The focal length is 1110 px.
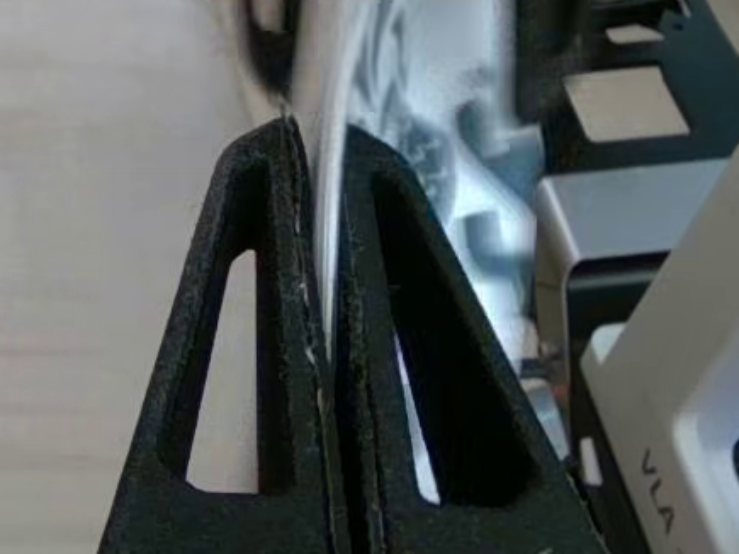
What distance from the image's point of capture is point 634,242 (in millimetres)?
541

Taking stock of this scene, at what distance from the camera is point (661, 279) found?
0.435 m

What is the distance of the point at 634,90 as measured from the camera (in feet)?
2.016

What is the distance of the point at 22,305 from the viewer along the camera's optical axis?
0.293 m

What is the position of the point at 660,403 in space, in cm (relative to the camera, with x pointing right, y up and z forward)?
(10.9, -4.7, 44.8)

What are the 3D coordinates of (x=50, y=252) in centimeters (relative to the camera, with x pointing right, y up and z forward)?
(-9.0, 0.7, 30.4)

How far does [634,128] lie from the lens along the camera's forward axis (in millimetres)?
597

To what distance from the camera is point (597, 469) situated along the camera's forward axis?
1.611ft

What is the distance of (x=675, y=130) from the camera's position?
0.603 metres

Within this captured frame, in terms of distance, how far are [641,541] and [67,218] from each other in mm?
275

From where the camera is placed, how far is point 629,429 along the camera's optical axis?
47.1 cm

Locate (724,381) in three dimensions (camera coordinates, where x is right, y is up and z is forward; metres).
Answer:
(0.125, -0.036, 0.422)

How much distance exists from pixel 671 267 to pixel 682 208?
144 mm

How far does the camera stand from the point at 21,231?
30.7cm
